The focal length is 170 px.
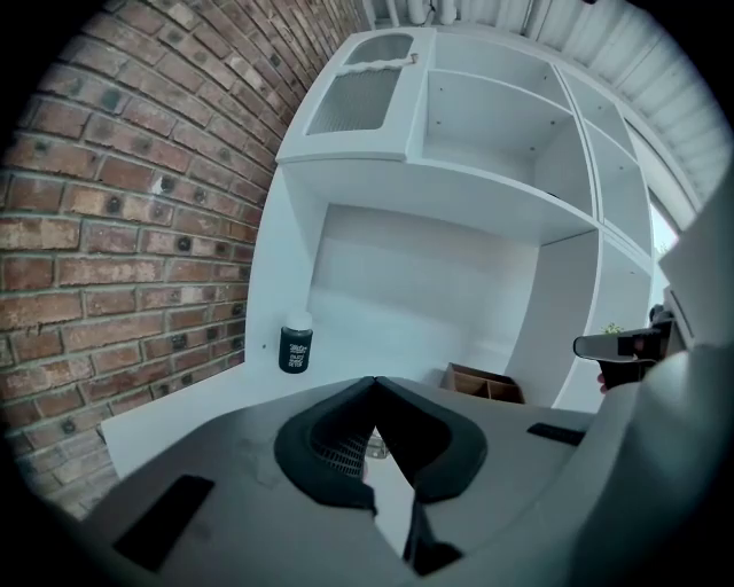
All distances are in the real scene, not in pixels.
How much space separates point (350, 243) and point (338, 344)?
36.8 centimetres

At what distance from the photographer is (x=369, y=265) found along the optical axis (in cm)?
59.4

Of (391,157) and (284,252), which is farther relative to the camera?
(284,252)

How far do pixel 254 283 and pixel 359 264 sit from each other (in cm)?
34.7

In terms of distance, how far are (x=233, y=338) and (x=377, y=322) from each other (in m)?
0.48

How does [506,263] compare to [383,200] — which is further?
[506,263]

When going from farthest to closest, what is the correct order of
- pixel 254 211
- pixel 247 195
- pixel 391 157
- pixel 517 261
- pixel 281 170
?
pixel 517 261
pixel 254 211
pixel 247 195
pixel 281 170
pixel 391 157

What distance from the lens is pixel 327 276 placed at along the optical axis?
0.64m

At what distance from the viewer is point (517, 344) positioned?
397 millimetres

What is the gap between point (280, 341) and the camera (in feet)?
1.30

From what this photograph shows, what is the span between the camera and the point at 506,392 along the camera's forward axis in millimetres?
332

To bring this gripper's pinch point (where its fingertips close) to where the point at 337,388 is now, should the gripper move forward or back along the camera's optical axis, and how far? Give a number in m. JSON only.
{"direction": "back", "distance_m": 0.018}

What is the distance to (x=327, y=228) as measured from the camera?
61.9 cm

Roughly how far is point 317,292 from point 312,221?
0.27 metres

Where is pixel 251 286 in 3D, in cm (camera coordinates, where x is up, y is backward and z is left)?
(1.7, -35.2, 26.9)

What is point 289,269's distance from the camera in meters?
0.46

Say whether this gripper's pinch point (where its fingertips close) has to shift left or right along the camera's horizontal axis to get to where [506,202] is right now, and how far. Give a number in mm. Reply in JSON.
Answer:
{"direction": "right", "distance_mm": 255}

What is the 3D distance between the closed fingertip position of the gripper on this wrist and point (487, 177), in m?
0.33

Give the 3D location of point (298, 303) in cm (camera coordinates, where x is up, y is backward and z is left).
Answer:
(-3.2, -53.6, 22.9)

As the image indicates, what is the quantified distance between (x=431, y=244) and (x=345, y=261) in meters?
0.30

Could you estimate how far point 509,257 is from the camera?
47.8cm

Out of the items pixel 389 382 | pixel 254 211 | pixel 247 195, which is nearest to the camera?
pixel 389 382

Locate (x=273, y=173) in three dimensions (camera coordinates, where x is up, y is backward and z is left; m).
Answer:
(0.370, -0.431, 0.297)

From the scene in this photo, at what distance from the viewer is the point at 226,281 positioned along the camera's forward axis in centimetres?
39.9

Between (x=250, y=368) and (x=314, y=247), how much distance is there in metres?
0.40

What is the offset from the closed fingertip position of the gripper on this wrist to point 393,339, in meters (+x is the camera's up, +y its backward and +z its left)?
(-0.111, -0.486, -0.077)
